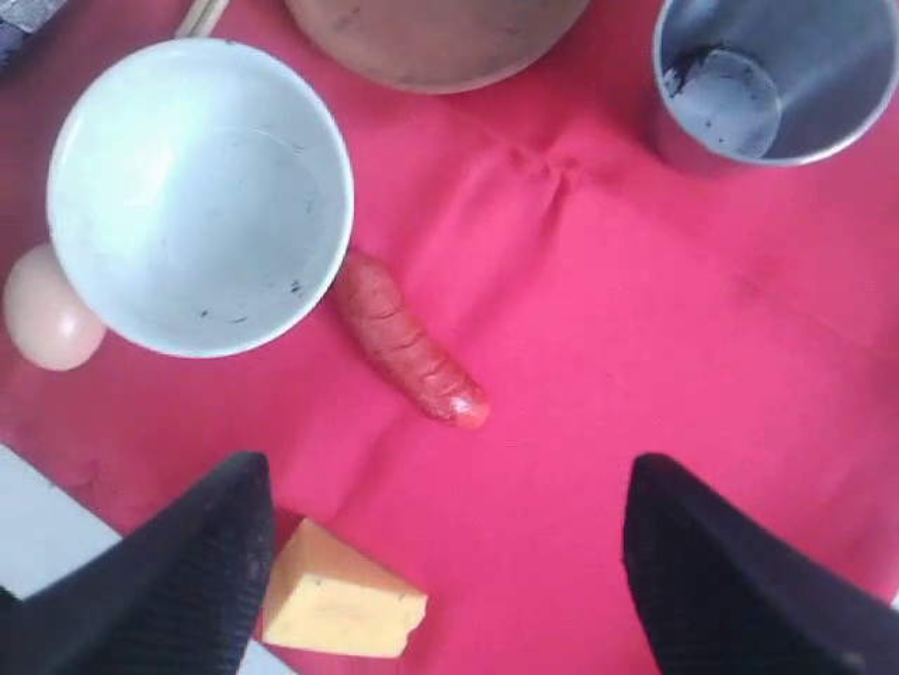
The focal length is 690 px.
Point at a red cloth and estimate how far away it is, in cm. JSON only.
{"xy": [635, 305], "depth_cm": 30.7}
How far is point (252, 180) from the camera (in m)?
0.323
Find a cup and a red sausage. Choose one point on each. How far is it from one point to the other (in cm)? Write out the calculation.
Cup: at (201, 183), depth ≈ 32.5 cm
Red sausage: at (375, 315), depth ≈ 29.8 cm
Difference in the image plane ≈ 10.4 cm
Depth difference = 32.5 - 29.8 = 2.7 cm
Distance = sqrt(difference in the image plane^2 + depth difference^2) = sqrt(10.4^2 + 2.7^2) = 10.7 cm
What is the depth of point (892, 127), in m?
0.290
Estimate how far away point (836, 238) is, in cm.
29.5
